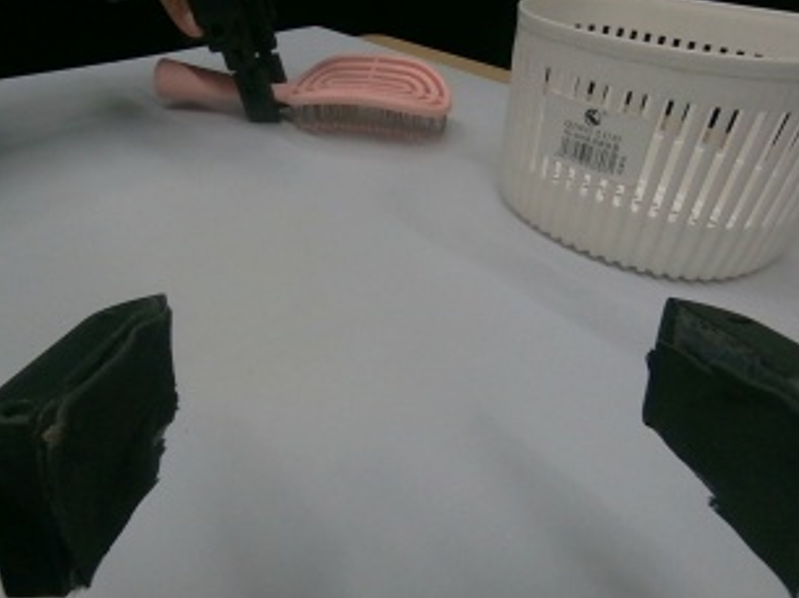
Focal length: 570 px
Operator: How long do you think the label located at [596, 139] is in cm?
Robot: 4.8
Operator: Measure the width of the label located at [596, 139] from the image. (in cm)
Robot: 2.6
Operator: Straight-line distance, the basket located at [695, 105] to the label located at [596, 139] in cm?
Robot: 4.0
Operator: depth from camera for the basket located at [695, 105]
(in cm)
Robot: 21.6
